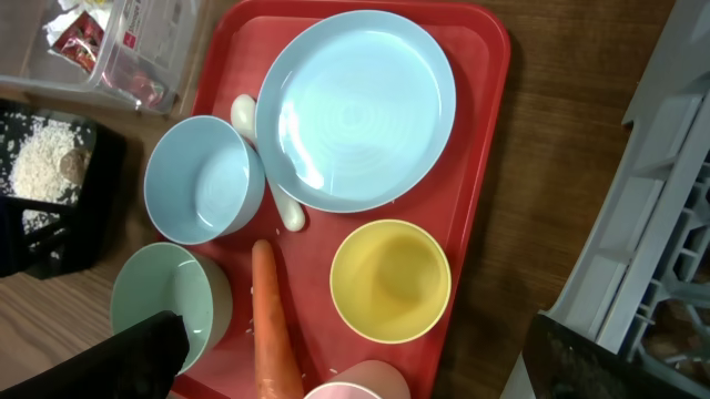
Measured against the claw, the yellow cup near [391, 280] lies right.
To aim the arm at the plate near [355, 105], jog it zero centimetres right and one centimetre up.
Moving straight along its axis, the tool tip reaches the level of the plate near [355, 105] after twenty-seven centimetres.
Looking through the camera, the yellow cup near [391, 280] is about twenty-nine centimetres away.
